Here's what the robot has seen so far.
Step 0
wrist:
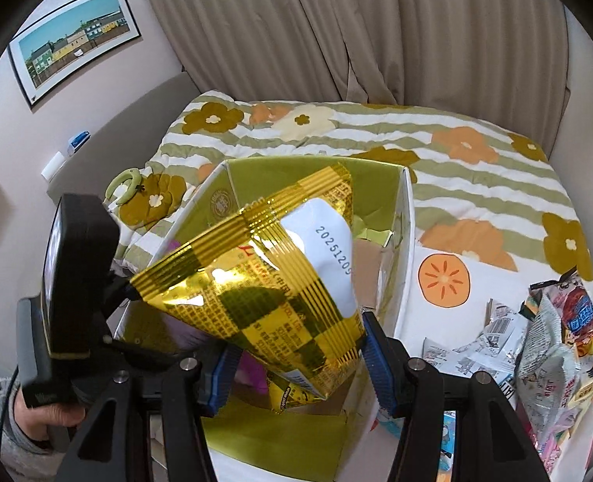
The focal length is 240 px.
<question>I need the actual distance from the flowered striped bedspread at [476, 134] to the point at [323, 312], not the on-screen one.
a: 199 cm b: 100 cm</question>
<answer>b</answer>
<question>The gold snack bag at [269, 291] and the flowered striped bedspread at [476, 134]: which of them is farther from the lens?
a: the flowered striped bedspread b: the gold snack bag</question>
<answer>a</answer>
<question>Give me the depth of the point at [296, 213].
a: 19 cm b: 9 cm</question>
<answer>b</answer>
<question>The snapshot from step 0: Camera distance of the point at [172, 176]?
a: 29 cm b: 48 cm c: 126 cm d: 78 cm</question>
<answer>d</answer>
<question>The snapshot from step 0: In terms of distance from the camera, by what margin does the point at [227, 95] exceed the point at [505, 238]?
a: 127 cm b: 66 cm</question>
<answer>b</answer>
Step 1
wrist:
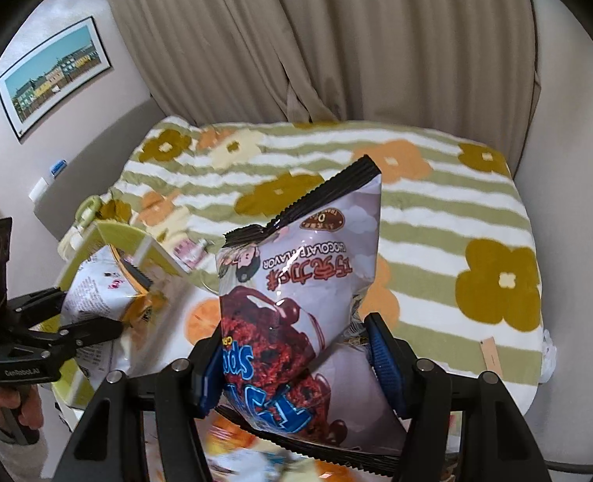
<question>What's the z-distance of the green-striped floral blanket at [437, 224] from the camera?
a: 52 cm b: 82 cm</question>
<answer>a</answer>
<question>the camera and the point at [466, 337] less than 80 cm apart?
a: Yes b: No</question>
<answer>a</answer>
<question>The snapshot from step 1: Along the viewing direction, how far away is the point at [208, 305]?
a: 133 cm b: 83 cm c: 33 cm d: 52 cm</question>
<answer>c</answer>
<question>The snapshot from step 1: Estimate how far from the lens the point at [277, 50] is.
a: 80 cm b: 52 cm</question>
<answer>a</answer>
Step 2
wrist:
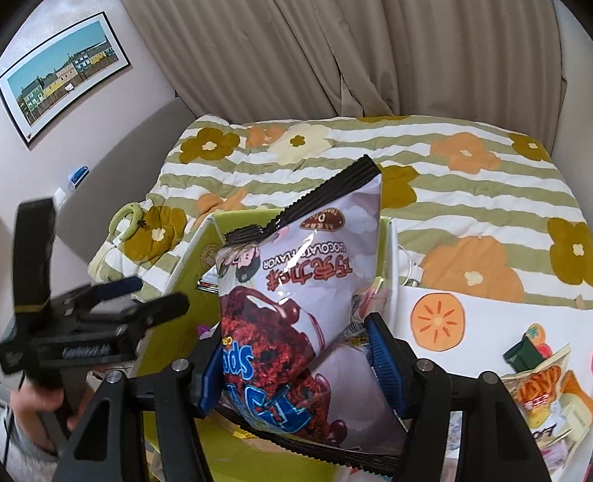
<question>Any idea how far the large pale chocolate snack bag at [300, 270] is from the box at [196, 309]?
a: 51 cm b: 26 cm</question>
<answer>b</answer>
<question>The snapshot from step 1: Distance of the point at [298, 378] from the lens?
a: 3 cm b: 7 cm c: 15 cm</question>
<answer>b</answer>
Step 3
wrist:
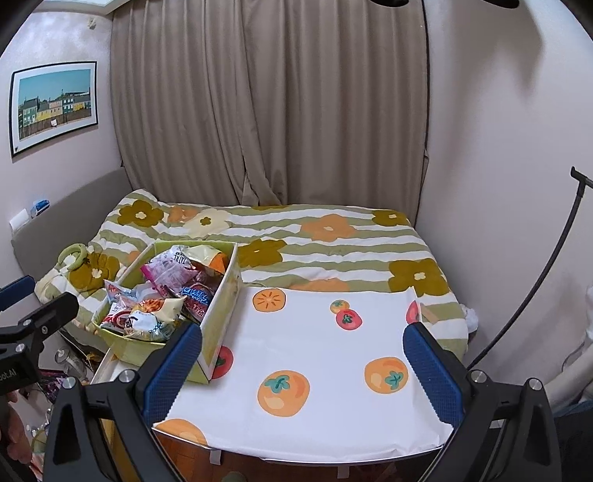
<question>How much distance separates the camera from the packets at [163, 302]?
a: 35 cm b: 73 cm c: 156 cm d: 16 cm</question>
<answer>a</answer>
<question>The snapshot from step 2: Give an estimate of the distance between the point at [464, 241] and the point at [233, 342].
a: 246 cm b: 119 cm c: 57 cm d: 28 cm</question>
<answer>c</answer>
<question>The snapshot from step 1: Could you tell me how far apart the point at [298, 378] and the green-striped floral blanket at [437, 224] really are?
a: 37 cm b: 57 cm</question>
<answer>b</answer>
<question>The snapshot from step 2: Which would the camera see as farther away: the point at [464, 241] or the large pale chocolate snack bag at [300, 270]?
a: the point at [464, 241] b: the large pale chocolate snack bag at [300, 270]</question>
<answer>a</answer>
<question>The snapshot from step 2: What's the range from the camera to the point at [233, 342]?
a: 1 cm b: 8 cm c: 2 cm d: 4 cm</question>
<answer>b</answer>
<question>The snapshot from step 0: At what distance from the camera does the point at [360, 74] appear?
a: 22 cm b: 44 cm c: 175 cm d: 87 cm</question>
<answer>d</answer>
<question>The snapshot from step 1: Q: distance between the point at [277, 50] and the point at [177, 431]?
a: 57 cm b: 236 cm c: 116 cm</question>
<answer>c</answer>
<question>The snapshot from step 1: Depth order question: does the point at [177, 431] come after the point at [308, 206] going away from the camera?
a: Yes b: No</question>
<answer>b</answer>
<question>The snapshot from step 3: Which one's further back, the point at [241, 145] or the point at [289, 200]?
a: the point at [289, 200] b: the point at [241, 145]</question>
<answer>a</answer>
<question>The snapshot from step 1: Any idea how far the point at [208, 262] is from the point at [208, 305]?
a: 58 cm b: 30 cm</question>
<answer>b</answer>
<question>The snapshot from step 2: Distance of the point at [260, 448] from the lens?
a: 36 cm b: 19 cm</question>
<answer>b</answer>
